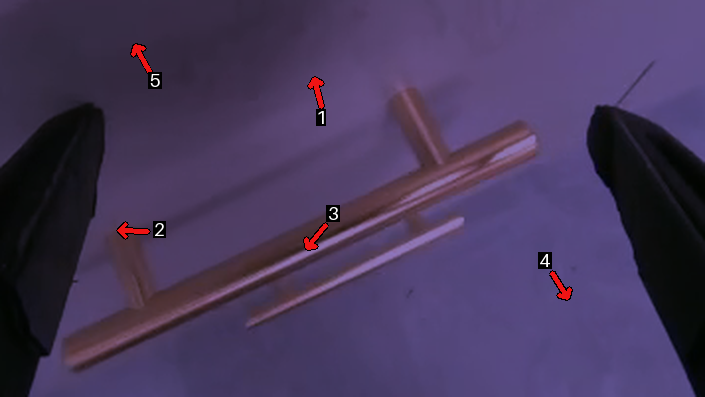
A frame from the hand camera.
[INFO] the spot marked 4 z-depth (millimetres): 678
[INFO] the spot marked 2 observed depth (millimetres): 213
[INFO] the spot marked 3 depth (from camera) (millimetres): 203
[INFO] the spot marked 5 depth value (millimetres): 144
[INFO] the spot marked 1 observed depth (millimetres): 195
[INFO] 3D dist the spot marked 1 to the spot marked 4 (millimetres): 551
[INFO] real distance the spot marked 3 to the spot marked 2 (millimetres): 65
